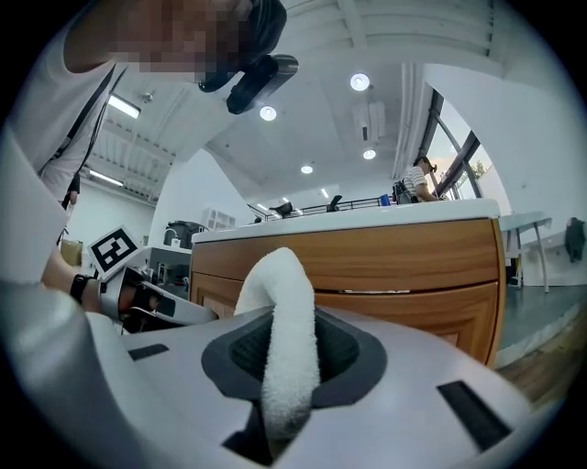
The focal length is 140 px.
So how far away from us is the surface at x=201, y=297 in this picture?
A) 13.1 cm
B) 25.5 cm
B) 25.5 cm
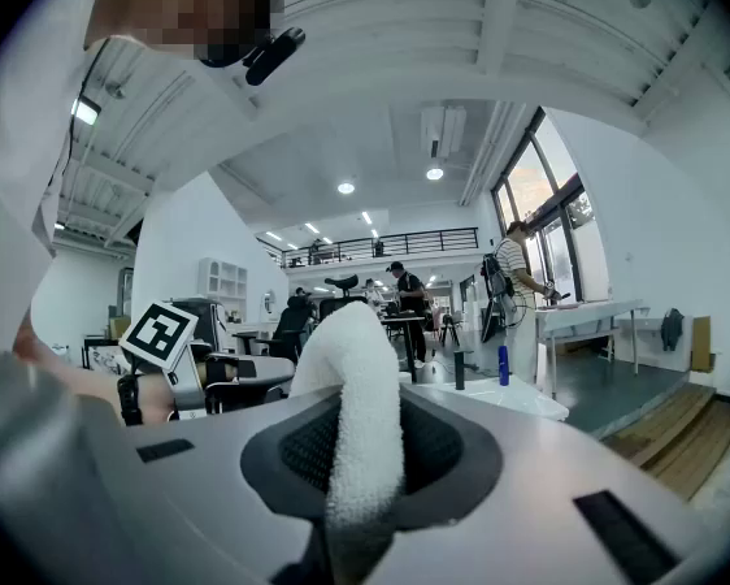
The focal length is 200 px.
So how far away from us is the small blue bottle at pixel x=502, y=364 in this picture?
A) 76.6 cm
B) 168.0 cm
A) 76.6 cm
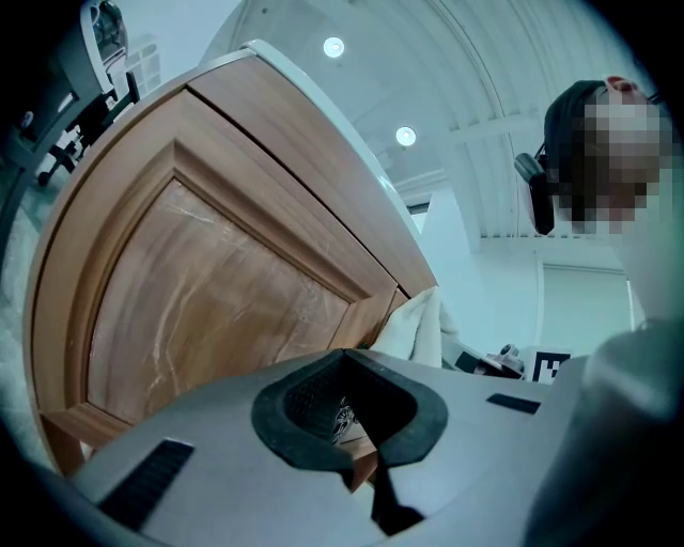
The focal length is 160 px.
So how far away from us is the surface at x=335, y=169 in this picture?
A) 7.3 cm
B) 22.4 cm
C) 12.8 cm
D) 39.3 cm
C) 12.8 cm
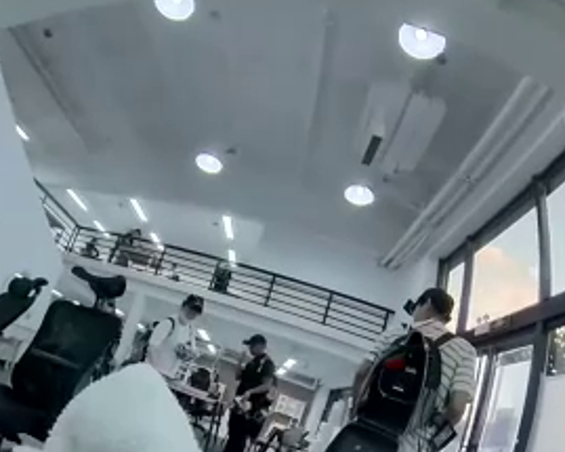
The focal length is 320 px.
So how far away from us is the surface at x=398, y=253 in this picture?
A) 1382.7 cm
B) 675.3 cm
B) 675.3 cm
